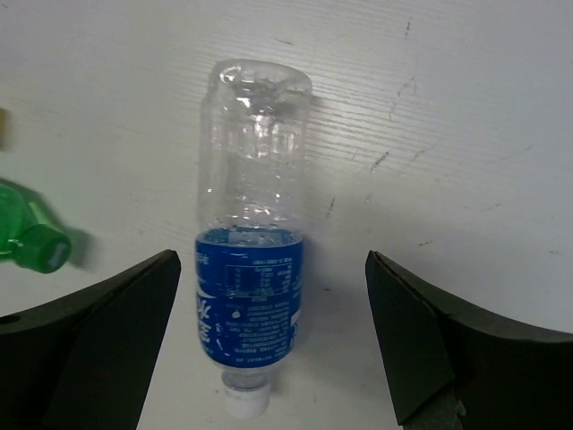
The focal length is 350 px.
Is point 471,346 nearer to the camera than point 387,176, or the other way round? Of point 387,176 and point 471,346, the one in front from the camera's view is point 471,346.
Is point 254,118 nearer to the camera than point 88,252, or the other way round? Of point 88,252 and point 254,118, the one in front from the camera's view is point 254,118.
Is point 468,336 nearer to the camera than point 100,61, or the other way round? Of point 100,61 and point 468,336, the one in front from the camera's view is point 468,336.
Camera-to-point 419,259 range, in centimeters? From the viewpoint of this photo, point 419,259 is 22.7 cm away.
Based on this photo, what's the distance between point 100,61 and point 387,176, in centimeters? Measured in 3D, the distance from point 100,61 to point 387,176 is 21.6 cm.
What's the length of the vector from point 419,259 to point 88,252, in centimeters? The direct distance between point 419,259 and point 88,252 works out to 24.6 cm.
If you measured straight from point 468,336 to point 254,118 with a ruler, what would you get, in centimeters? Straight-line distance, point 468,336 to point 254,118: 19.7 cm.
